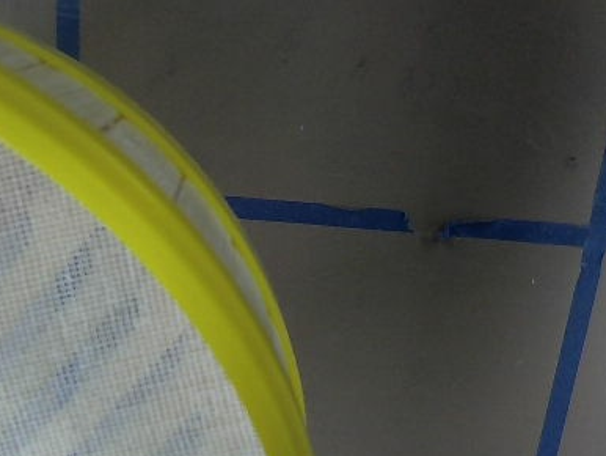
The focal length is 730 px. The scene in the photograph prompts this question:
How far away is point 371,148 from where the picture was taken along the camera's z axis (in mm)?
319

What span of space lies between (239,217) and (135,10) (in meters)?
0.099

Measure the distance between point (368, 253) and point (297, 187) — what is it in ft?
0.146

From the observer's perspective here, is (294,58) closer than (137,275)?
No

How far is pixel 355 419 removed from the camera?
0.357 m

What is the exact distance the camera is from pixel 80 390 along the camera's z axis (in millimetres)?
184

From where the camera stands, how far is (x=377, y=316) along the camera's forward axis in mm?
342

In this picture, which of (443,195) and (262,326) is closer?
(262,326)

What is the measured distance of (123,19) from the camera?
0.301 metres

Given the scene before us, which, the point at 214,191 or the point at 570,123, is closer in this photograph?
the point at 214,191

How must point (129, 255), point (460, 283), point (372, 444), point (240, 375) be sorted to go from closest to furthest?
point (240, 375), point (129, 255), point (460, 283), point (372, 444)

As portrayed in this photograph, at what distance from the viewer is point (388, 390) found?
0.353m

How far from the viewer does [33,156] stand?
0.114 metres

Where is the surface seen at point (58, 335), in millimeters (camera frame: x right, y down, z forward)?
(-62, 27, 179)

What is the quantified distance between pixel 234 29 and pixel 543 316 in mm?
191

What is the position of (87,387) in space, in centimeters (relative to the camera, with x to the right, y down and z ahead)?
(-5.6, 4.1, 18.3)

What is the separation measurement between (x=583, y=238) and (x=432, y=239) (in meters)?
0.066

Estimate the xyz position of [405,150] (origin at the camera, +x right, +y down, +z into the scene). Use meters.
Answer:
(0.044, -0.034, 0.320)

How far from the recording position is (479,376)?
0.352 metres

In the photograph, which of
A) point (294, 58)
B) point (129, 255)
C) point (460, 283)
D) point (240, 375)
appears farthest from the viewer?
point (460, 283)

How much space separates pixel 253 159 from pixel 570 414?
19.6 centimetres

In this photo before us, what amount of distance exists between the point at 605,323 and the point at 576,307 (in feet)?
0.052

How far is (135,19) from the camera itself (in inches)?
11.87
